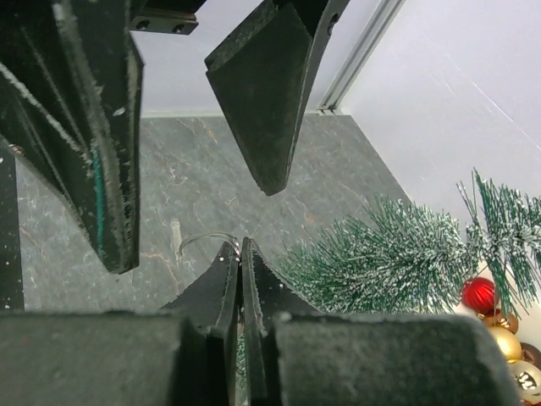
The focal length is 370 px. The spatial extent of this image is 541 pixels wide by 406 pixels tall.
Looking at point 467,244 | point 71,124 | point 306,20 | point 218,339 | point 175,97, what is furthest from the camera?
point 175,97

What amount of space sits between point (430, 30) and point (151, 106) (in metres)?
0.55

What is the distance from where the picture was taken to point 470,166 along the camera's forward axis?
67.7 cm

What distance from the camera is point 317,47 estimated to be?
0.499 feet

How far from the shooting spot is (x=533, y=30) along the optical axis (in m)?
0.57

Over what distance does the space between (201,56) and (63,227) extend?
39.4 cm

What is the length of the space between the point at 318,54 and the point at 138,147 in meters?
0.09

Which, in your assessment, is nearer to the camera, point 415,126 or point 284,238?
point 284,238

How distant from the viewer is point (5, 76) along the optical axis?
97 mm

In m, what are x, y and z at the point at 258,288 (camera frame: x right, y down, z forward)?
(-0.003, 0.021, 0.091)

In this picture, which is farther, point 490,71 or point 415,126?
point 415,126

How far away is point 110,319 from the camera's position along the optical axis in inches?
1.29

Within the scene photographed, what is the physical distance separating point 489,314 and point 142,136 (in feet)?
2.16

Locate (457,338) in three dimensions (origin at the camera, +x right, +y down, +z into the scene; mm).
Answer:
(17, 12, 34)

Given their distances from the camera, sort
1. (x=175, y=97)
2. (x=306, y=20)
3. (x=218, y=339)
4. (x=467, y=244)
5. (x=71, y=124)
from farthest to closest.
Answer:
(x=175, y=97) > (x=467, y=244) > (x=306, y=20) > (x=71, y=124) > (x=218, y=339)

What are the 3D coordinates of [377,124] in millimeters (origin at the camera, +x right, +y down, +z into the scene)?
(237, -176, 837)

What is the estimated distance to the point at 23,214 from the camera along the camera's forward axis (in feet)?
1.52

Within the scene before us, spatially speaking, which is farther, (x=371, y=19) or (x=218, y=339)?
(x=371, y=19)

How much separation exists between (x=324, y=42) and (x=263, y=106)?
36 mm

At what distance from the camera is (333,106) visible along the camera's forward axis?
36.48 inches

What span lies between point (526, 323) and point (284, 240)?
1.356 feet

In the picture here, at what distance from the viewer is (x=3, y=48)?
88mm

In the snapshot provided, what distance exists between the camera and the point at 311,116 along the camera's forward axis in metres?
0.83
